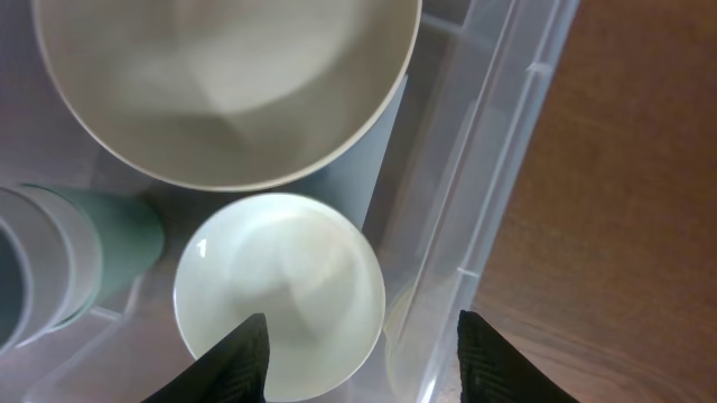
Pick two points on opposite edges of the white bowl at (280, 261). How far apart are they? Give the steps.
True size: about 12.3 cm
Edges: (191, 240), (372, 346)
Size in pixels = sqrt((372 - 191)^2 + (346 - 240)^2) = 210 px
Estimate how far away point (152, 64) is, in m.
0.232
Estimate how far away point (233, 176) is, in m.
0.202
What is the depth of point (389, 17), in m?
0.208
